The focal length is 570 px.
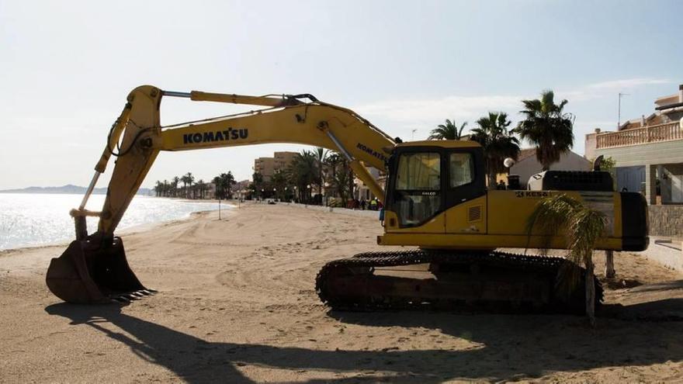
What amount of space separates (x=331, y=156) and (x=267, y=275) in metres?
61.7

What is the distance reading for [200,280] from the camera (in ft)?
48.7

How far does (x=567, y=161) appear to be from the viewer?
1981 inches

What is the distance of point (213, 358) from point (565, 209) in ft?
18.4

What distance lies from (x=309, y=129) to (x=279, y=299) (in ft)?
11.9

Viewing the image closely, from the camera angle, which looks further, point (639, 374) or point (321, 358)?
point (321, 358)

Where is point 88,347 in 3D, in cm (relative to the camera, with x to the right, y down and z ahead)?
(-363, 223, 810)

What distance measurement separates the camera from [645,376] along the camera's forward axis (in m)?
6.06

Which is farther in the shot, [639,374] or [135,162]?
[135,162]

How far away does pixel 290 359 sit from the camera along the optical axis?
298 inches

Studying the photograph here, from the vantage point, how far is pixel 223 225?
40219 millimetres

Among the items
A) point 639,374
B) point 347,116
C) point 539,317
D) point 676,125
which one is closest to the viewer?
point 639,374

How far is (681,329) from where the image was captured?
805 centimetres

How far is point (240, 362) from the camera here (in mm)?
7379

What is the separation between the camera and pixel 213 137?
1182 centimetres

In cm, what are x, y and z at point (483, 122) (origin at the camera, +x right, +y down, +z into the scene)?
(991, -486, 3938)

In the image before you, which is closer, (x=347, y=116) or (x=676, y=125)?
(x=347, y=116)

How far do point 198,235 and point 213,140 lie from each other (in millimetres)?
20770

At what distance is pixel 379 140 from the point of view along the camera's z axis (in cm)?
1138

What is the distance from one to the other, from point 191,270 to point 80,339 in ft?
27.8

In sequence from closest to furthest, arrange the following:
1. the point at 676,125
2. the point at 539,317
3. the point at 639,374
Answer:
the point at 639,374 → the point at 539,317 → the point at 676,125

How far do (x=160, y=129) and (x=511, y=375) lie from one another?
8.70 metres

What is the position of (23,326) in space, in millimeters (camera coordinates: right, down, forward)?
(-5257, 2234, 9359)
